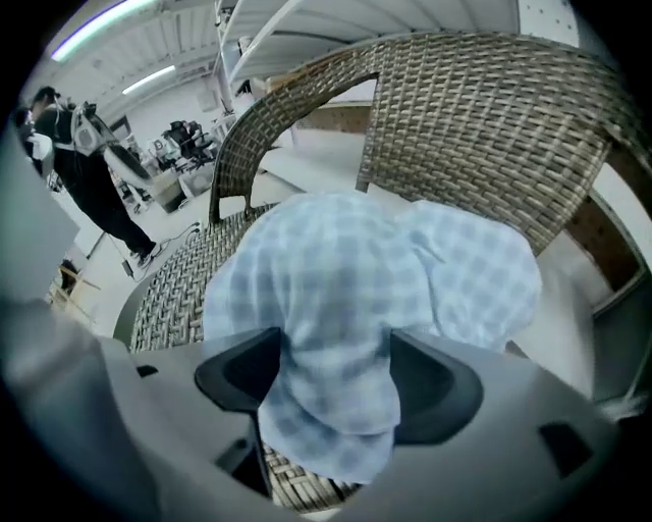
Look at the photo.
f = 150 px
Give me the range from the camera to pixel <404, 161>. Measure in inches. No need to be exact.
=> 7 inches
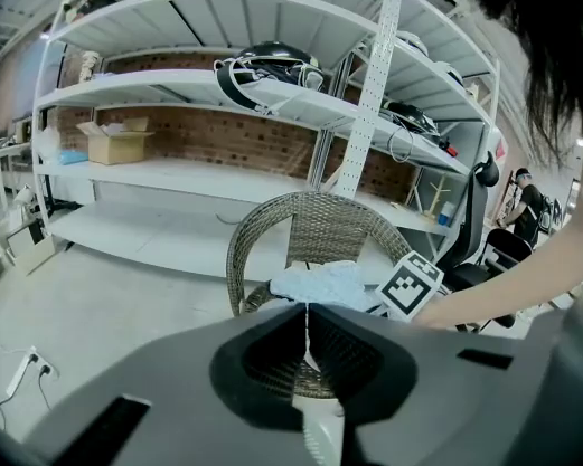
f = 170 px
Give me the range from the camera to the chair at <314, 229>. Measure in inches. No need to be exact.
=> 23 inches
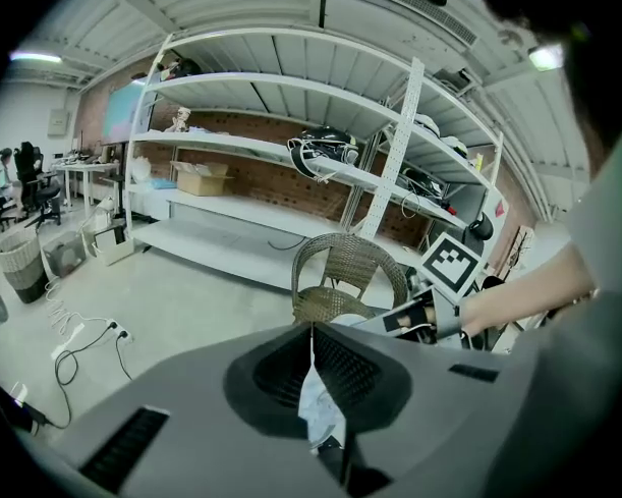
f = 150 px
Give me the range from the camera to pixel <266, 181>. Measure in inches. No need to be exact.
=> 55 inches
